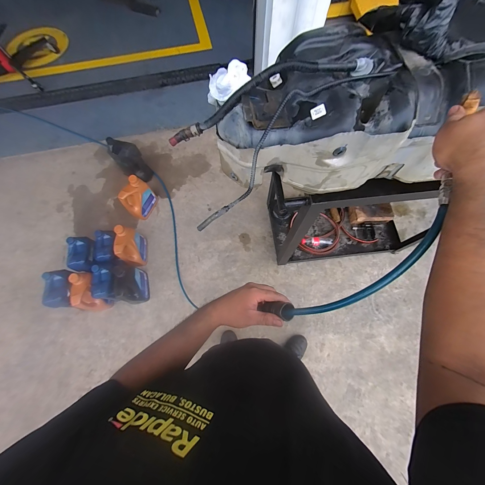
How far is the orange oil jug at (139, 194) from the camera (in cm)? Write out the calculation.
Edge pixels: (122, 188), (153, 209)
True span ≈ 25.2 cm
Span in pixels = √((153 − 122)² + (209 − 188)²) = 37 px
Focal length ≈ 230 px
Depth = focal length × true span ÷ span in pixels = 230 × 25.2 ÷ 37 = 156.6 cm
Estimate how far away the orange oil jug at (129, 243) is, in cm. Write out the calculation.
Edge pixels: (129, 227), (129, 264)
True span ≈ 22.9 cm
Span in pixels = 264 − 227 = 37 px
Depth = focal length × true span ÷ span in pixels = 230 × 22.9 ÷ 37 = 142.4 cm
